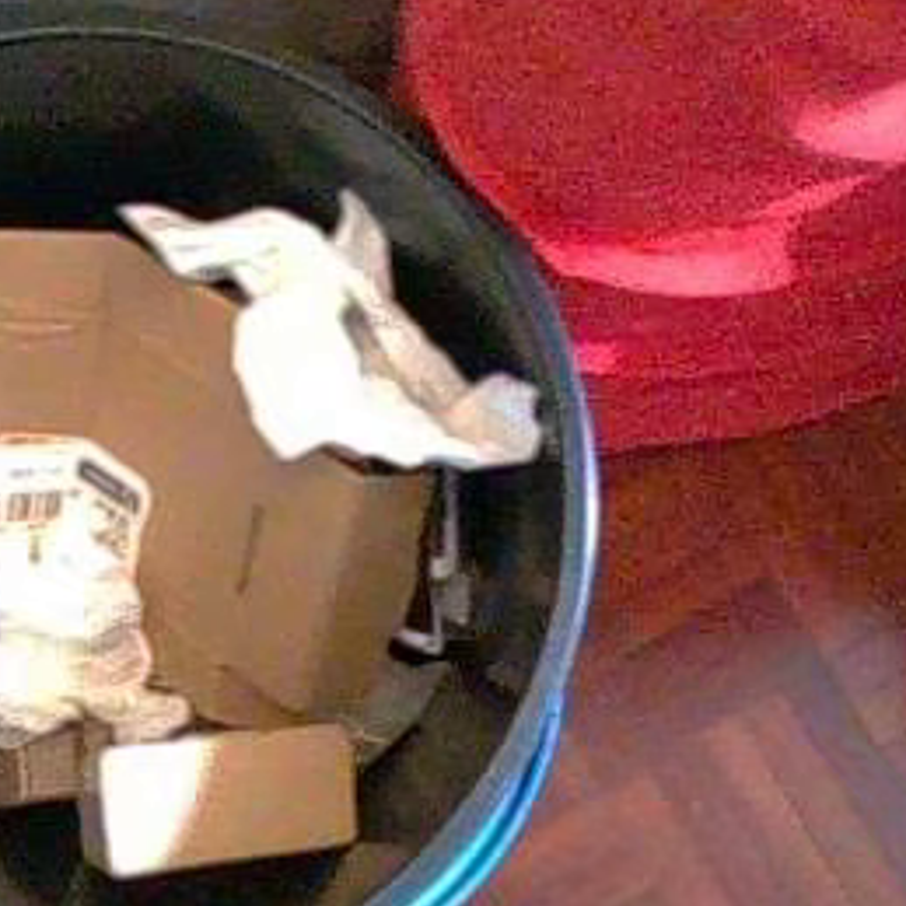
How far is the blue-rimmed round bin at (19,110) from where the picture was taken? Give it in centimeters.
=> 45 cm
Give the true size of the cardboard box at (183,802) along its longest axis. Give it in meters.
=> 0.09 m
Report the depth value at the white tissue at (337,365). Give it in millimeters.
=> 432 mm
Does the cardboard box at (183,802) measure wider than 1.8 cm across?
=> yes
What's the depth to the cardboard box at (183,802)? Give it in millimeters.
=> 449 mm
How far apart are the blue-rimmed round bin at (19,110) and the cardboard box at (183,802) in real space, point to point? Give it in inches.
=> 9 in
